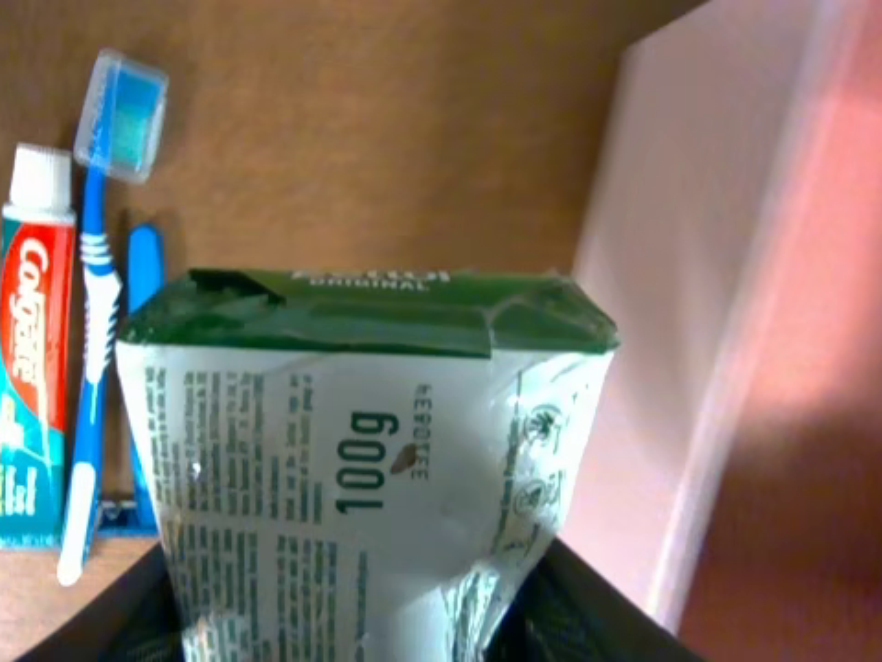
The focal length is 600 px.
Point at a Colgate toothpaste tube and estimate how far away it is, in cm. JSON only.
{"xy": [17, 512], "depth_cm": 21.3}
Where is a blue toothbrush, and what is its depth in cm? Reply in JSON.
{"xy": [118, 131], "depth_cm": 19.5}
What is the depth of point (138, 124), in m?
0.198
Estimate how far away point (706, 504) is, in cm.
25.0
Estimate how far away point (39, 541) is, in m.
0.219
